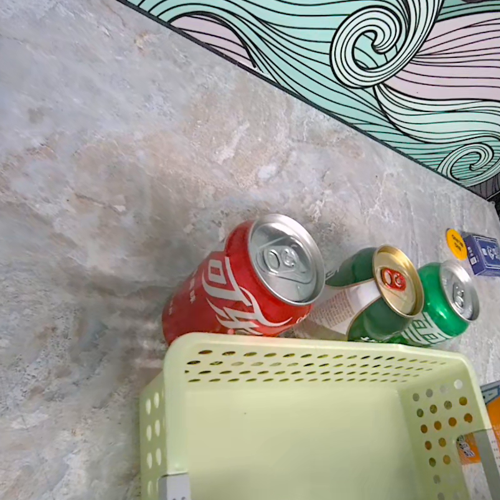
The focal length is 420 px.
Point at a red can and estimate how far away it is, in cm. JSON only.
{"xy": [254, 286], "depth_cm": 22.6}
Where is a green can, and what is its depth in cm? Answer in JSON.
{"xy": [449, 286], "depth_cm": 35.2}
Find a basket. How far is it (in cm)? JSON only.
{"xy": [299, 436], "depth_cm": 33.8}
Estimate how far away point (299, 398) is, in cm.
35.1
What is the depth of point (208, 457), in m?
0.28
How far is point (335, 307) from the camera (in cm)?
31.0
